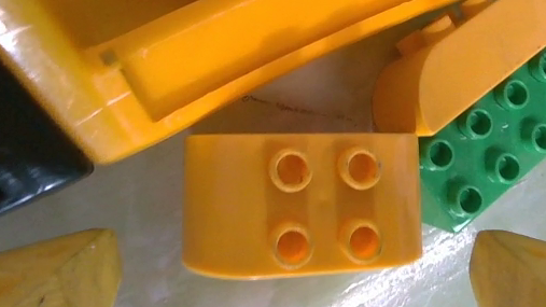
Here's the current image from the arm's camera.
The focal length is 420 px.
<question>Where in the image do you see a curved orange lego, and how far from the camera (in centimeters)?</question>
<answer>(473, 55), 11.6 centimetres</answer>
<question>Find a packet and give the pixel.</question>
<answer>I can't see the packet here.</answer>
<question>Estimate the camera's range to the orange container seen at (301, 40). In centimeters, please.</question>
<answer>Looks like 10.2 centimetres.</answer>
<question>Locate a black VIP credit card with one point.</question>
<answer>I don't see the black VIP credit card anywhere in the frame.</answer>
